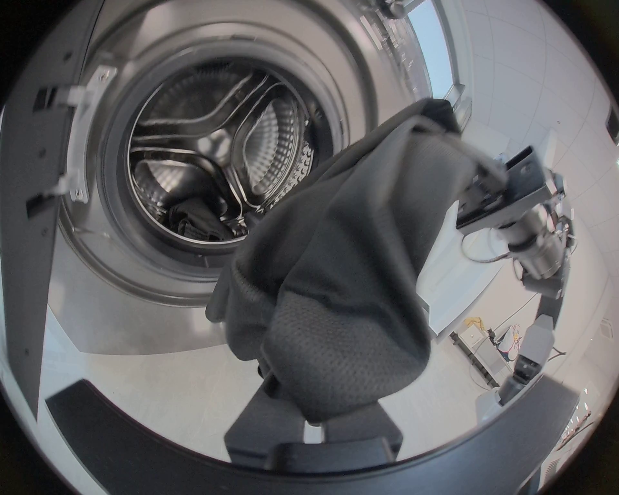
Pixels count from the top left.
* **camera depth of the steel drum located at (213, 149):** 35.4 centimeters
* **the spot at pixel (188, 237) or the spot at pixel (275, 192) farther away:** The spot at pixel (275, 192)
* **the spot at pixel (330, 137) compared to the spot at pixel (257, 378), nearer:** The spot at pixel (330, 137)
